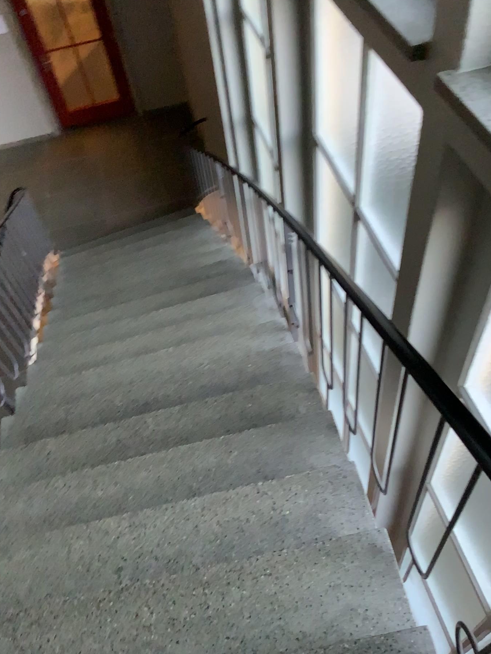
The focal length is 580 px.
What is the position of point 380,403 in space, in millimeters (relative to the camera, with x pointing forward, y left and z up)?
(1831, -429, -243)

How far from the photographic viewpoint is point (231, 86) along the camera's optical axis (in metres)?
4.66

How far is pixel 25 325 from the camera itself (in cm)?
373

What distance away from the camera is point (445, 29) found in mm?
1265

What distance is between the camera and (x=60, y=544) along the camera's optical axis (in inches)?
83.6

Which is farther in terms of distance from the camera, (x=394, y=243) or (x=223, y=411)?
(x=223, y=411)

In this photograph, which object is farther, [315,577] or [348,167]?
[348,167]

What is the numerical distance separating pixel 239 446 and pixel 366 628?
3.16 ft

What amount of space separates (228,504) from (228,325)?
1614mm

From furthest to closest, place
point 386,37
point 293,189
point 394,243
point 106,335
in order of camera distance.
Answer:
point 106,335, point 293,189, point 394,243, point 386,37

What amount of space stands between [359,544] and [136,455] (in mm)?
1122

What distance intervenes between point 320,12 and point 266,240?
5.01 ft

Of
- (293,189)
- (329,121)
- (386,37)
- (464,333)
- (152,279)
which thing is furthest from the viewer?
(152,279)

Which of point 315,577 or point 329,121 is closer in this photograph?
point 315,577

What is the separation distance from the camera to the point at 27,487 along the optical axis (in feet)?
8.09

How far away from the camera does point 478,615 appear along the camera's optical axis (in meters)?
2.62

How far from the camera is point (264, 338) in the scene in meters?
3.34

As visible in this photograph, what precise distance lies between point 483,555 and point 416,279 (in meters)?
1.40

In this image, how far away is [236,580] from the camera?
1.81 meters

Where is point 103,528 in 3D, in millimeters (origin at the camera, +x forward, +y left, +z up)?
(2142, 521, -741)

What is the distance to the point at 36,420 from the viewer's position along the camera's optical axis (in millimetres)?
2950

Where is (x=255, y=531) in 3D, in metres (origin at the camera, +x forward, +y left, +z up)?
(2.01, -0.04, -0.71)

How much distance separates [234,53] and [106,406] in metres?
3.05
